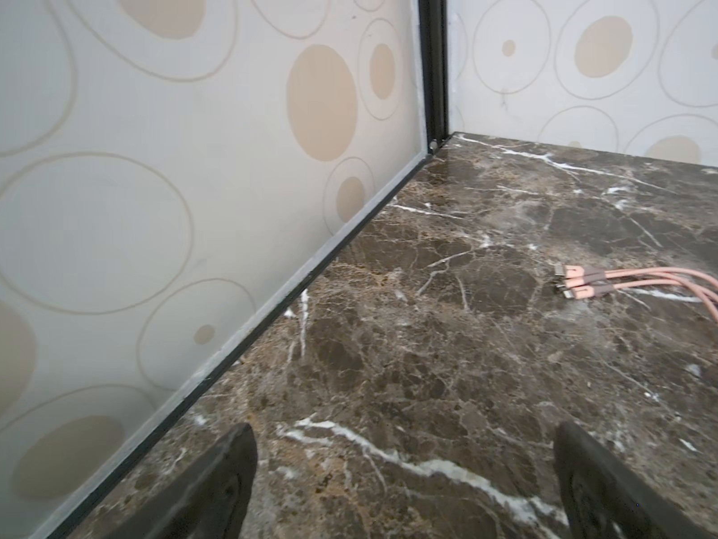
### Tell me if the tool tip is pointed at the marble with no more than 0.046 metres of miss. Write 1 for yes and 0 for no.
0

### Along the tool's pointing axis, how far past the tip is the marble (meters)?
0.090

